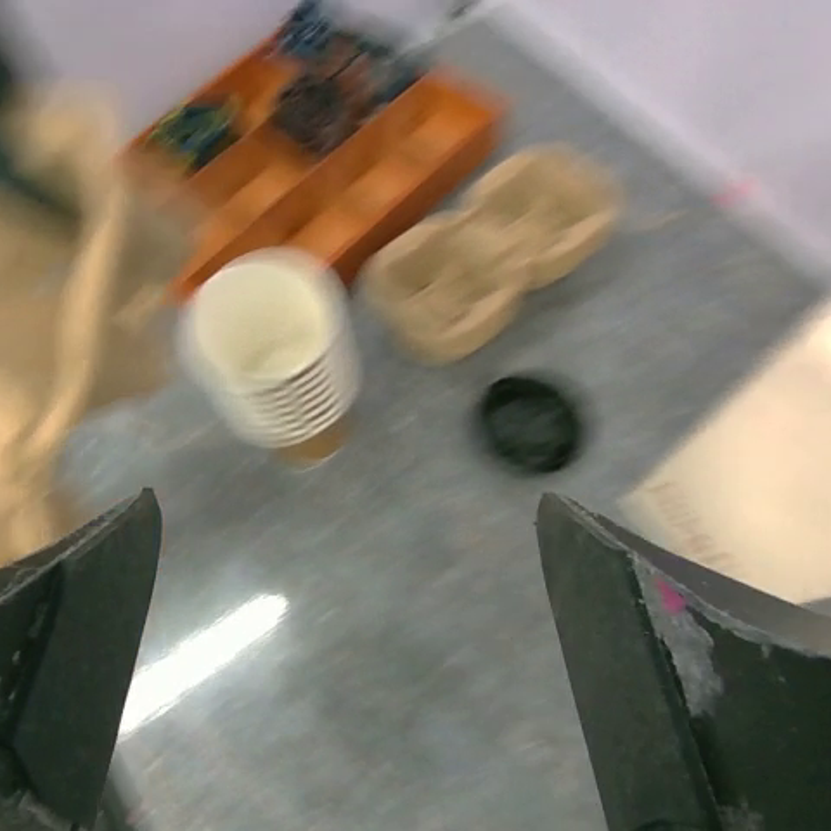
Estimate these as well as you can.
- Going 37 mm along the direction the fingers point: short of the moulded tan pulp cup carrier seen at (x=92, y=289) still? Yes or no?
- yes
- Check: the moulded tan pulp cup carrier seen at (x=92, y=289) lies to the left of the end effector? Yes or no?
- yes
